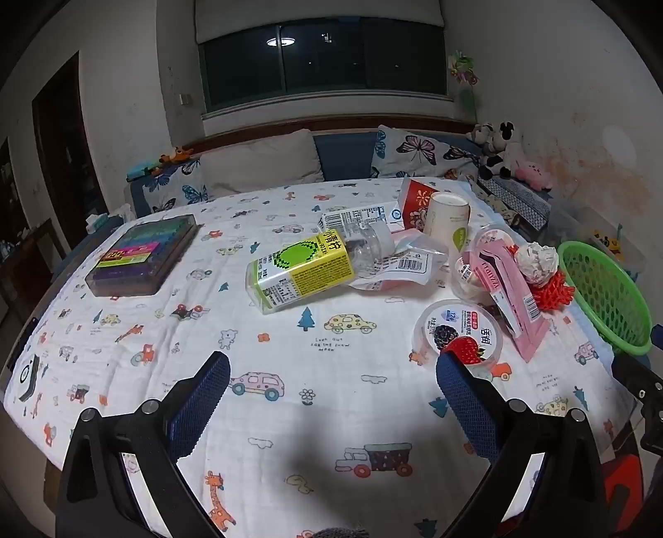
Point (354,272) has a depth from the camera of 26.6cm.
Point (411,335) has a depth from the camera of 23.7cm.
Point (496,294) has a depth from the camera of 20.9cm.
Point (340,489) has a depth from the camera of 13.5cm.
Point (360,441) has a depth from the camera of 16.4cm.
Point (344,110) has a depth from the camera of 163.9cm.
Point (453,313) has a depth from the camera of 23.0cm.
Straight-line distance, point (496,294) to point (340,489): 21.6cm.
